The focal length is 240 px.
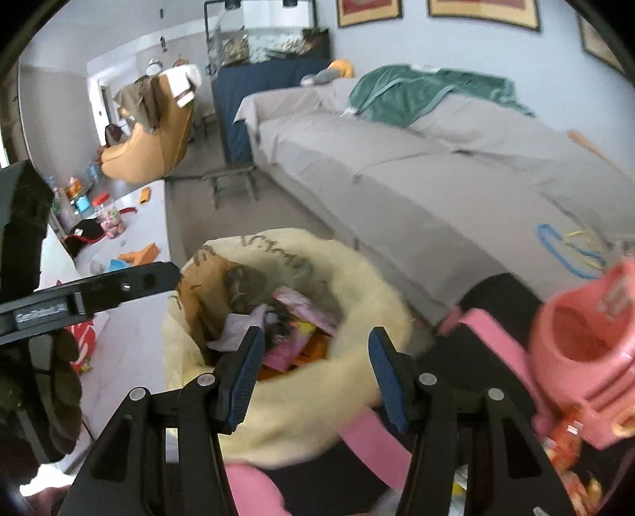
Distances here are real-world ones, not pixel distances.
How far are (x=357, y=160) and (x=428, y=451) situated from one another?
2.878 feet

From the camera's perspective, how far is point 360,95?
4.003ft

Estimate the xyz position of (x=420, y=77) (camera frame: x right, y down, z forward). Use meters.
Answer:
(0.569, -1.046, 0.930)

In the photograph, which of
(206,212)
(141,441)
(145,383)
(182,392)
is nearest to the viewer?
(141,441)

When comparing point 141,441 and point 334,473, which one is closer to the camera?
point 141,441

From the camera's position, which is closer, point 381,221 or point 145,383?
point 145,383

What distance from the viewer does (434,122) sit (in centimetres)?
93.7

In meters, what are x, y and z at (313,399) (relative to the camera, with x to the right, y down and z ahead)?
(-0.002, 0.093, 0.156)

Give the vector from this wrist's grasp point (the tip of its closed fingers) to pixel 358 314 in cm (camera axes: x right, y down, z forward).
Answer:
(3.5, 0.2, 7.4)

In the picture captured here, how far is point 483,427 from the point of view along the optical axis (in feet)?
0.17

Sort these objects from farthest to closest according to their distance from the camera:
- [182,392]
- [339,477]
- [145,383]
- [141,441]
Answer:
[145,383]
[339,477]
[182,392]
[141,441]

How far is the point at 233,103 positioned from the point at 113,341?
1768mm

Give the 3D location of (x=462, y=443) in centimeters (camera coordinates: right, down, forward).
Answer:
(12.0, 14.2, 13.4)

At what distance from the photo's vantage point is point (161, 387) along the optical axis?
283 mm

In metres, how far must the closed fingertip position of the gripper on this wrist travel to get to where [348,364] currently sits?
0.06

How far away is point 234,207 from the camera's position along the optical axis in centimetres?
141.0

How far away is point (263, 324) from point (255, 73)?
1914 millimetres

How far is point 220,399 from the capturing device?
2.69 inches

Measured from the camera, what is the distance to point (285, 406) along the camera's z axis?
15.9 centimetres

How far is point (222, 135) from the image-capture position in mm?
1729

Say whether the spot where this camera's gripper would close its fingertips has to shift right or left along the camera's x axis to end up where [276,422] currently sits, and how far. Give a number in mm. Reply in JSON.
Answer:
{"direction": "left", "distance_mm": 30}

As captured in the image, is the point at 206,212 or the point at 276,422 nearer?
the point at 276,422

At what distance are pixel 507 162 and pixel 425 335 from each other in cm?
79.5

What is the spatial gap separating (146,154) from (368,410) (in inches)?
74.00

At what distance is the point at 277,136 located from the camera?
3.861 feet

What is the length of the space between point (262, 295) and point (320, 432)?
0.22m

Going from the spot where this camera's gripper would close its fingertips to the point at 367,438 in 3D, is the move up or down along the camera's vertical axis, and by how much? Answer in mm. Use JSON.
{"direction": "down", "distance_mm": 95}
